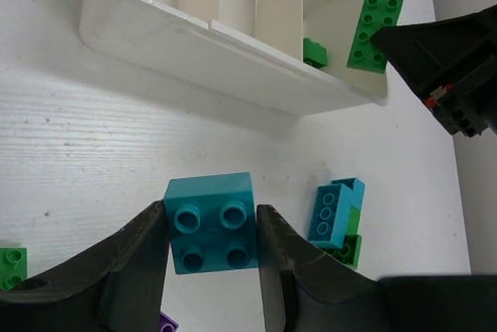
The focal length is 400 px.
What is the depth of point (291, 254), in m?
0.094
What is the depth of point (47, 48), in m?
0.271
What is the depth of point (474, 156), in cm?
67.5
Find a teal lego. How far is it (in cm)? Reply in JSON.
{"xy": [210, 209], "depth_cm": 13.8}
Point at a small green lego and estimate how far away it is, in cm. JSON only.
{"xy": [314, 52], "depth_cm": 39.7}
